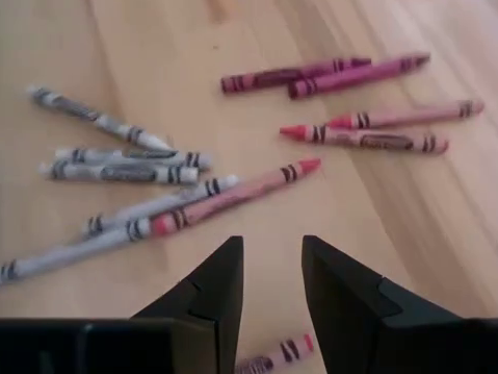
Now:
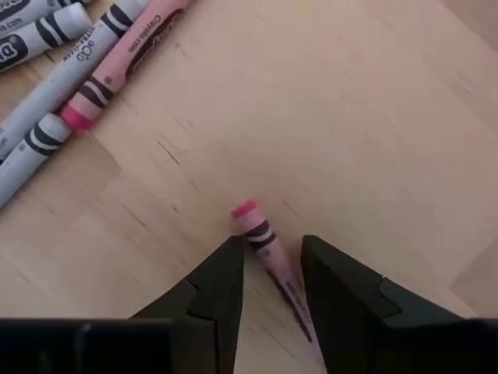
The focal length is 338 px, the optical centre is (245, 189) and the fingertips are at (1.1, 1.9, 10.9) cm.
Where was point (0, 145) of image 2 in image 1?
[110, 223]
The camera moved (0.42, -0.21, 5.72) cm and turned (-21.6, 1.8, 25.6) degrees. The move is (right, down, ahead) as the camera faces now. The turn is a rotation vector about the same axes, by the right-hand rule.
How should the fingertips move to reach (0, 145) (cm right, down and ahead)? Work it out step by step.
Same point in image 1: (110, 223)
Lens distortion: small
Without the rotation = (110, 223) rotated by (21.6, -1.8, -25.6) degrees = (98, 157)
Disparity in x = 98 - 0 = 98 px
Pixels from centre = 98 - 245 = -147 px
Depth = (focal length × move right - pixels from centre × move ahead) / disparity = (338 × 0.42 - (-147) × 5.72) / 98 = (141.96 - (-840.84)) / 98 = 982.8 / 98 = 10.0 cm
Right of the camera = (x - centre x) × depth / focal length = (0 - 245) × 10.0 / 338 = -7.2 cm
Down from the camera = (y - centre y) × depth / focal length = (145 - 189) × 10.0 / 338 = -1.3 cm
Offset = (right, down, depth) - fingertips = (-7.2, -1.3, 10.0) - (1.1, 1.9, 10.9) = (-8.3, -3.2, -0.9) cm
Between the fingers? no
